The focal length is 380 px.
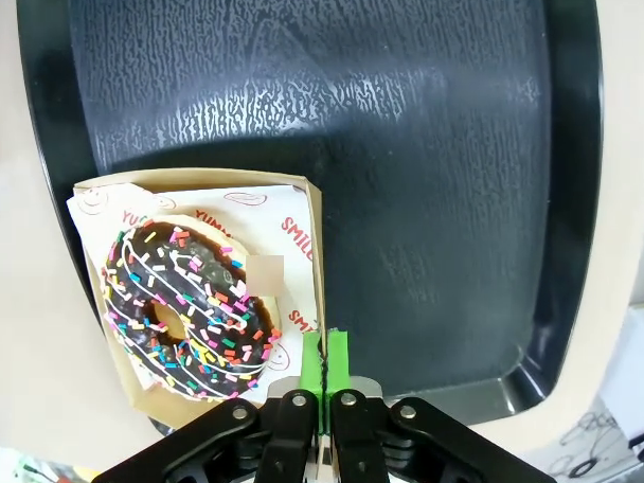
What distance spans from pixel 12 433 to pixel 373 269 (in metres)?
0.458

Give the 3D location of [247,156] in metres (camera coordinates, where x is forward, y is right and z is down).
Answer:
(0.183, -0.036, -0.042)

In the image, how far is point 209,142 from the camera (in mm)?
180

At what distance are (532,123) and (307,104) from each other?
11.7 cm

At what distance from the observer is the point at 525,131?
0.580ft

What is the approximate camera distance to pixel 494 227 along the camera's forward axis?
0.198 meters

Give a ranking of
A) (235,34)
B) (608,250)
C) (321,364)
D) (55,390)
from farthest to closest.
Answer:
(55,390) → (608,250) → (235,34) → (321,364)

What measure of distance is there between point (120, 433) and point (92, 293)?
0.575 feet

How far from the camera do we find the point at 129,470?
7.0 centimetres

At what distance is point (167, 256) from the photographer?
0.145 metres

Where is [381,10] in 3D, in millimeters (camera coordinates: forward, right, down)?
(155, 28, -107)

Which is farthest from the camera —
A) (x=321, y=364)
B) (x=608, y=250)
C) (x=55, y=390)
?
(x=55, y=390)

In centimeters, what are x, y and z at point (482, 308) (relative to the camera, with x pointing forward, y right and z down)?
(22.0, 9.9, 4.1)

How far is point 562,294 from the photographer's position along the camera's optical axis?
0.200 m

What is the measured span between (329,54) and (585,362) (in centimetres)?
29.5

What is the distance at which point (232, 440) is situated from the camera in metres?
0.088

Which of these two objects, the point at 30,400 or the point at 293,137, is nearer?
the point at 293,137

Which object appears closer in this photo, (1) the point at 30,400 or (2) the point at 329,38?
(2) the point at 329,38

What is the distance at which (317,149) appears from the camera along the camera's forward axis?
0.596ft

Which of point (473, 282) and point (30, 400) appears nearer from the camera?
point (473, 282)

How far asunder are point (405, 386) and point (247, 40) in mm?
229

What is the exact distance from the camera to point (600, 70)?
0.138 m

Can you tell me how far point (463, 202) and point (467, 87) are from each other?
0.060m
